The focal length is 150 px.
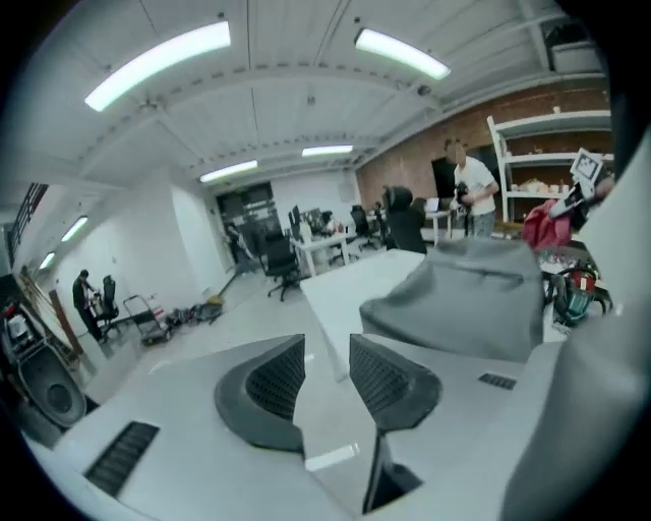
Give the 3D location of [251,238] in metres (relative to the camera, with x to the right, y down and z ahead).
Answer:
(-2.419, -0.692, 4.662)

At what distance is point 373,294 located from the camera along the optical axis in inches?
20.98

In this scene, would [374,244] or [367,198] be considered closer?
[374,244]

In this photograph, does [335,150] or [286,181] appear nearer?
[335,150]

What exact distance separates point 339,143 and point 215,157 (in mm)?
2882

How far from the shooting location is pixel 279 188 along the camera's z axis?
456.4 centimetres

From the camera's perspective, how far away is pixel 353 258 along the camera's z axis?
3.510 m

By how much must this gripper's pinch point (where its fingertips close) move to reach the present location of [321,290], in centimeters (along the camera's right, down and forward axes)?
(-2.8, 7.8, 54.5)

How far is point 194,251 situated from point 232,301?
1238 millimetres

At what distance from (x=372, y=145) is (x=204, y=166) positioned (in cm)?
418.4

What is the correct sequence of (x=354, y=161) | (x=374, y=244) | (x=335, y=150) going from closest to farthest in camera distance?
(x=335, y=150) < (x=374, y=244) < (x=354, y=161)

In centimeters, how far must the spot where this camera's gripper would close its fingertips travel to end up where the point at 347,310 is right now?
39.0

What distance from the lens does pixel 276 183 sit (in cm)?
450.8

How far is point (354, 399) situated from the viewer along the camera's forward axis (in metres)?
0.774

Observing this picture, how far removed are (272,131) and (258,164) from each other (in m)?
1.392

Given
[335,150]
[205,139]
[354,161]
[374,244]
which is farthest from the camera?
[354,161]

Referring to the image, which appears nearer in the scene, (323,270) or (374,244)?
(323,270)

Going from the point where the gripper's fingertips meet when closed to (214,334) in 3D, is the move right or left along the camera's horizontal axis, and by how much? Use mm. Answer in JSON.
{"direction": "left", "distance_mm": 1554}

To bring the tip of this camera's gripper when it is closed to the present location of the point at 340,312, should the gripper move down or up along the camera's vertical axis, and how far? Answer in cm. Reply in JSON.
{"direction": "down", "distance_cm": 11.7}

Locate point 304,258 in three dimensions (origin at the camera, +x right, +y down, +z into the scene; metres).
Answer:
(-0.427, -0.020, 2.961)

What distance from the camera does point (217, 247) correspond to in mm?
3627

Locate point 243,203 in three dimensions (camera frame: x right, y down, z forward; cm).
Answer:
(-270.4, -186.1, 449.4)

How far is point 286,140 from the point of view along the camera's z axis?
2876mm

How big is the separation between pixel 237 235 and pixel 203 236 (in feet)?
3.652

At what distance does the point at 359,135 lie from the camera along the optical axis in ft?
10.712

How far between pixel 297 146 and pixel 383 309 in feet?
12.926

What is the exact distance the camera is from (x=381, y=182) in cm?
423.6
